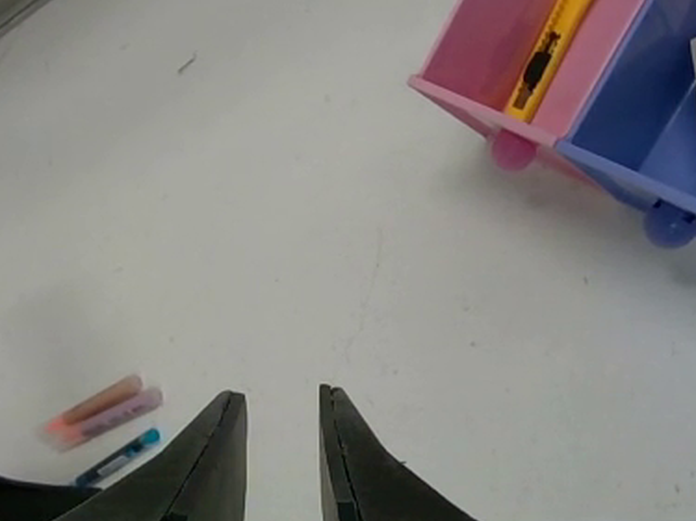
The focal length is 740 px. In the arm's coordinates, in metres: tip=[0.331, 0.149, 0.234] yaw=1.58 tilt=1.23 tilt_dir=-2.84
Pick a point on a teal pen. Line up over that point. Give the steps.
Teal pen: at (149, 438)
Where the gripper would land: (612, 450)
Offset right in the picture: about -0.291 m
Offset up in the picture: about 0.022 m
Picture right, in the arm's axes = (cos(yaw), sin(yaw)) = (cos(1.58), sin(1.58)) = (-0.009, 1.000)
Picture up, in the arm's axes = (-sin(yaw), cos(yaw)) = (-1.000, -0.009)
Move = offset right * picture right + offset up * picture up = -0.291 * (-0.009, 1.000) + 0.022 * (-1.000, -0.009) = (-0.019, -0.291) m
Goal = tip + move = (0.331, 0.149) + (-0.019, -0.291) = (0.312, -0.142) m
Length of the move = sqrt((-0.019)^2 + (-0.291)^2) = 0.292 m
Already lined up (within 0.02 m)? 0.292 >= 0.02, so no
